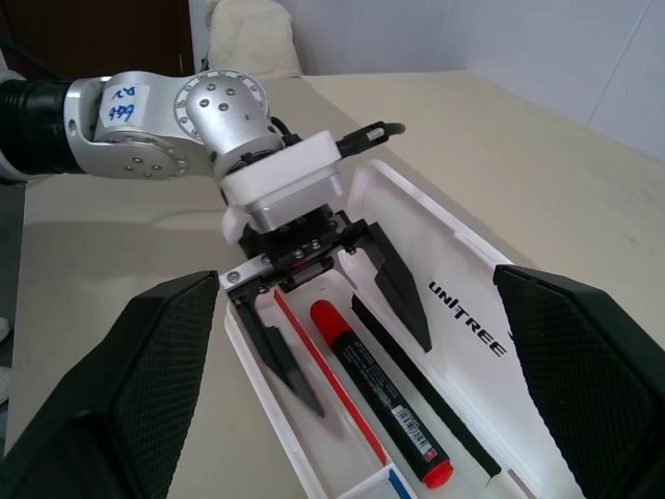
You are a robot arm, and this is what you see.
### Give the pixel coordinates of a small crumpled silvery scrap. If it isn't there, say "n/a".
n/a

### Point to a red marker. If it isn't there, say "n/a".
column 379, row 392

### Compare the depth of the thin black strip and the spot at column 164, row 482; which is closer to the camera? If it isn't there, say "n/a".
the spot at column 164, row 482

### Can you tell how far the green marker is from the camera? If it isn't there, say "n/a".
n/a

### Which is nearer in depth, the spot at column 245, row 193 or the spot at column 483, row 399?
the spot at column 245, row 193

